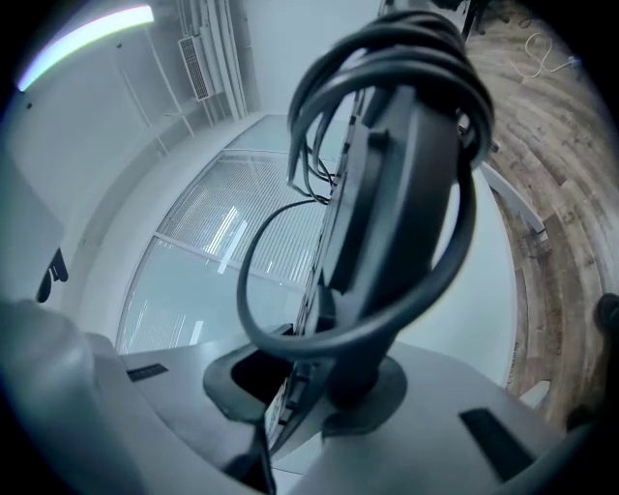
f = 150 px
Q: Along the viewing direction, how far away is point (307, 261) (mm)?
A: Depth: 783mm.
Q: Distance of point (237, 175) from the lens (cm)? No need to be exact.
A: 104cm from the camera.
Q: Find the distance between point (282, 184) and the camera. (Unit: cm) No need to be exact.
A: 100cm from the camera.
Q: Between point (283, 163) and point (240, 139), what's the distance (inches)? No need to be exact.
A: Estimated: 29in.
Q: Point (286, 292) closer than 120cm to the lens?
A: Yes.
